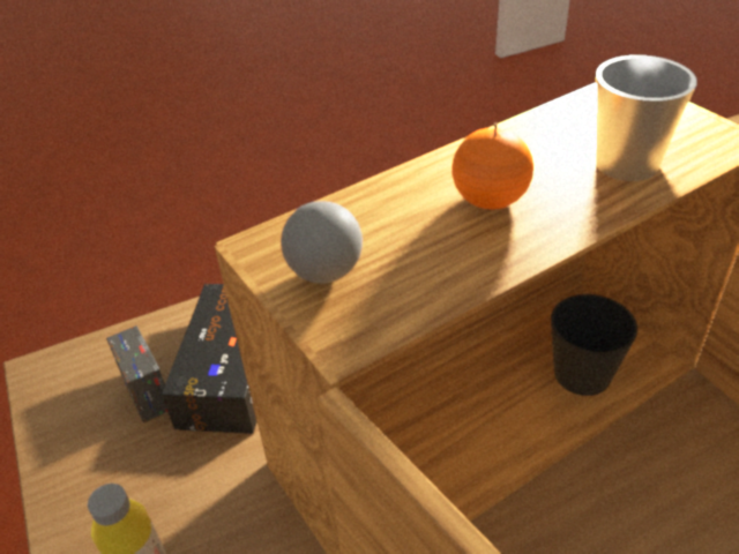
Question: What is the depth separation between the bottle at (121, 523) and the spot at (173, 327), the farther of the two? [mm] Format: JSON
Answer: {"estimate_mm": 316}

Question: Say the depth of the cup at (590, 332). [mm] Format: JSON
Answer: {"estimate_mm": 813}

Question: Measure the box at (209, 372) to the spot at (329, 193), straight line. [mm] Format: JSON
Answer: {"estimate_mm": 1730}

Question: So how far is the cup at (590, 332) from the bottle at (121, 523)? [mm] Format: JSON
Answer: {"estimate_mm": 514}

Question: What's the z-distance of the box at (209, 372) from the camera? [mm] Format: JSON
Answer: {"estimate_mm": 767}

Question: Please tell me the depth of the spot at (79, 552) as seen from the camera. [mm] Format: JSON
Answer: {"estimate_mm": 689}

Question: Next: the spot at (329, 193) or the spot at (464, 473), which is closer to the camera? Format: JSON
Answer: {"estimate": "spot at (464, 473)"}

